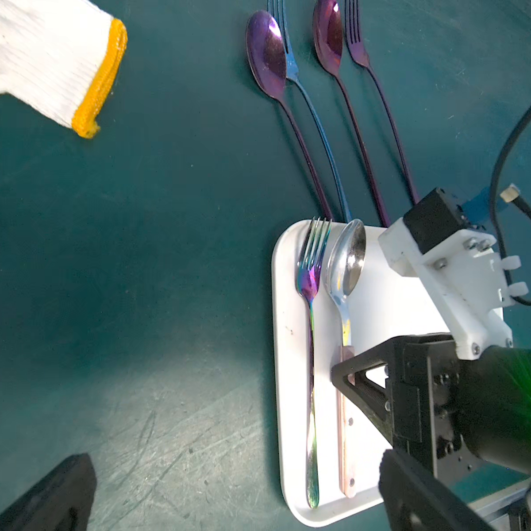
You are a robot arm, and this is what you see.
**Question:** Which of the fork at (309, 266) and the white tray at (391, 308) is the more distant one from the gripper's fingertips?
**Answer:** The white tray.

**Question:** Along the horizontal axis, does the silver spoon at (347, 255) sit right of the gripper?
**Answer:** Yes.

